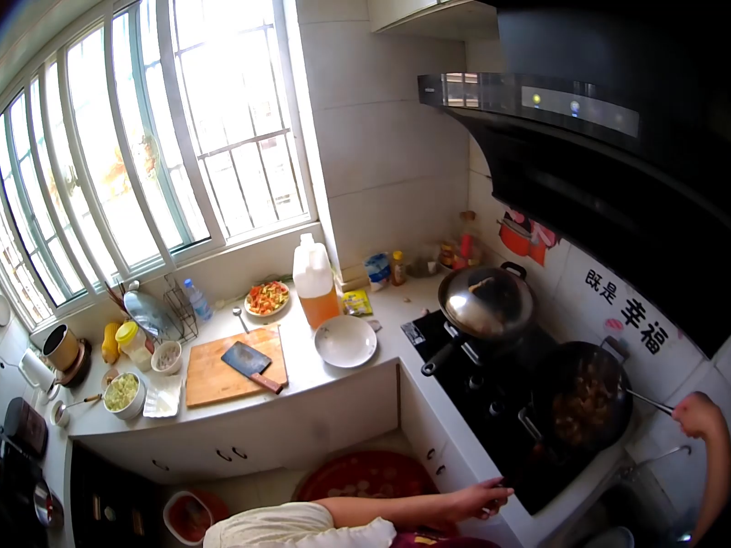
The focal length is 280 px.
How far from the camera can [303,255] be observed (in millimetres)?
888

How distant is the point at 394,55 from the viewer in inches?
28.03

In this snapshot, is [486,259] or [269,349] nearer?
[269,349]

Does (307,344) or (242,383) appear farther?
(307,344)

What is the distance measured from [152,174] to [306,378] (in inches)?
38.67

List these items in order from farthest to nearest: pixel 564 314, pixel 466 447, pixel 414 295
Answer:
1. pixel 414 295
2. pixel 564 314
3. pixel 466 447

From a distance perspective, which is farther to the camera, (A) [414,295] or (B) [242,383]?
(A) [414,295]

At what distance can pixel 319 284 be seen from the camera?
0.883 metres

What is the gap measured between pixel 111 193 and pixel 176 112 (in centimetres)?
47.4

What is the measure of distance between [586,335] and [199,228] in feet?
5.090

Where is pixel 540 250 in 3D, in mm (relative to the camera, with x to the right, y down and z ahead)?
(610, -80, 840)

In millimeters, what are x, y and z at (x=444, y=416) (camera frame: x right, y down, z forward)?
(223, 399, 695)

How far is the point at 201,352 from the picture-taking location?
36.60 inches

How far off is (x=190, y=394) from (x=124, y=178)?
0.871 meters

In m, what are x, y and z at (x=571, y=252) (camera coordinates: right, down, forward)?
(0.656, -0.068, 0.718)

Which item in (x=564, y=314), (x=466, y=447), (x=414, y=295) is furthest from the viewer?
(x=414, y=295)

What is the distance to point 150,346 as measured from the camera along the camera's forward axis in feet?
2.831

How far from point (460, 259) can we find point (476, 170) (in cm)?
36.9

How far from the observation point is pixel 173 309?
95.6 cm

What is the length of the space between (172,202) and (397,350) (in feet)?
3.441

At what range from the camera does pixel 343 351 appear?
2.829ft

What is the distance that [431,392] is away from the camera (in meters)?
0.759

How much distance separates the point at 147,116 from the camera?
701 millimetres
